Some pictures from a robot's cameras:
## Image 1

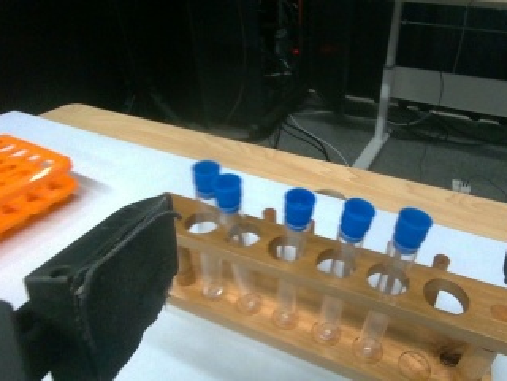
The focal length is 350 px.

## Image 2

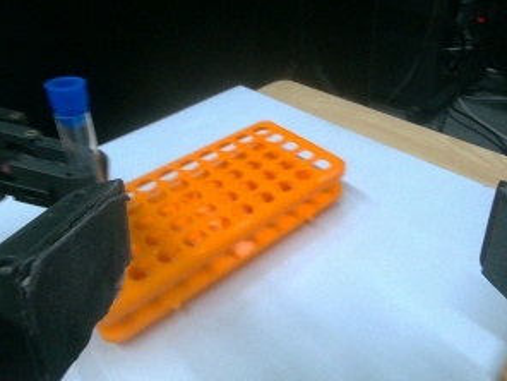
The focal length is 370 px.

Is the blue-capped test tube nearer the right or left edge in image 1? right
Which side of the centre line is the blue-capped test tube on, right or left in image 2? left
